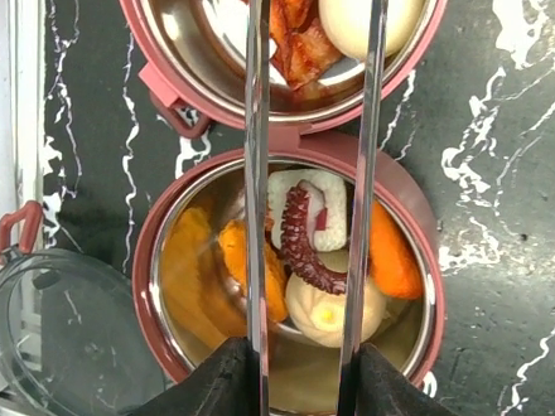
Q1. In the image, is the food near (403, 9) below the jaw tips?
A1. No.

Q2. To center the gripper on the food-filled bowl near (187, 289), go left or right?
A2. left

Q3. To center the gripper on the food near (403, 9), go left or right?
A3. right

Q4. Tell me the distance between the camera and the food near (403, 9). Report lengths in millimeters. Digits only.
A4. 230

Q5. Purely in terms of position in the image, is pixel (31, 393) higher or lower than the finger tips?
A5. Lower.

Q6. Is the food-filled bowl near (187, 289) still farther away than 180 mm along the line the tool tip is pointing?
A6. No.

